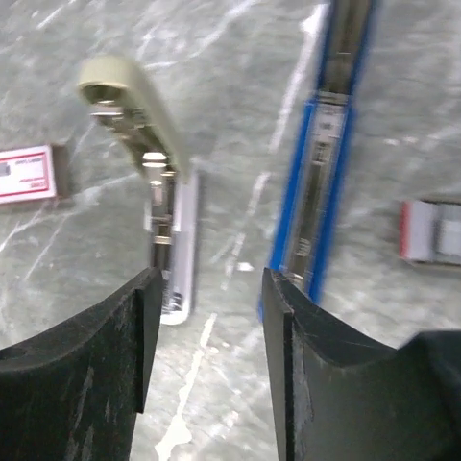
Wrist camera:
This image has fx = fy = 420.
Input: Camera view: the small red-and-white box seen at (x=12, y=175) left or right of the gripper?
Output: Left
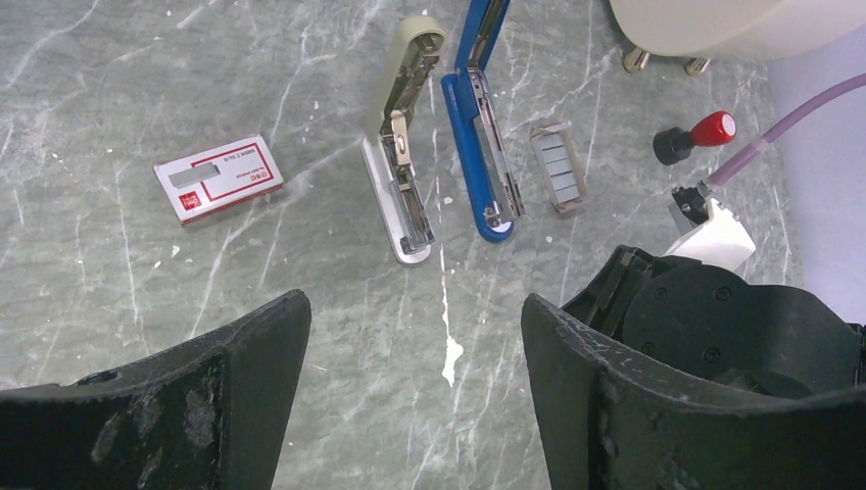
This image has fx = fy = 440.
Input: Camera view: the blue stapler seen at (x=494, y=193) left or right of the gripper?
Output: Right
